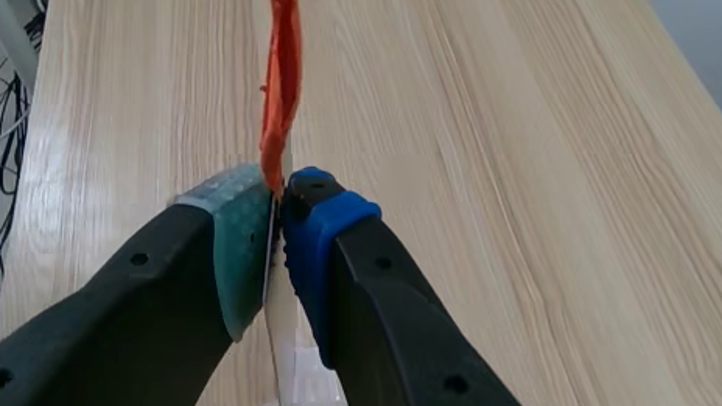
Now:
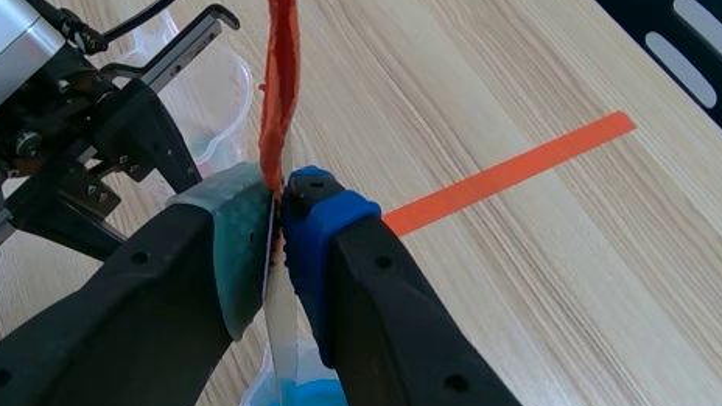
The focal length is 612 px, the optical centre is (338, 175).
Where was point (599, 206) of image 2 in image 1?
out of view
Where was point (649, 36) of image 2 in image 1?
out of view
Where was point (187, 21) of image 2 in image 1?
hidden
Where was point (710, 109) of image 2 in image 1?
out of view
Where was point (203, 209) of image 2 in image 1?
on the gripper
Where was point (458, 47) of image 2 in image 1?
out of view
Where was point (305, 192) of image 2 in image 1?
on the gripper
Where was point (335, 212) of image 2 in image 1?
on the gripper
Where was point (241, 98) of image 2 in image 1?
out of view
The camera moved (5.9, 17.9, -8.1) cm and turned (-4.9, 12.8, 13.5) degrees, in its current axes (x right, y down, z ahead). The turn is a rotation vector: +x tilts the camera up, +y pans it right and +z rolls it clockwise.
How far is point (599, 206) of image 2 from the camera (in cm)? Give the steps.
Match in image 1: out of view, so can't triangulate
Estimated depth ≈ 44.8 cm
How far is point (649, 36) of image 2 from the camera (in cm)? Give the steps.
Match in image 1: out of view, so can't triangulate
Estimated depth ≈ 60.6 cm
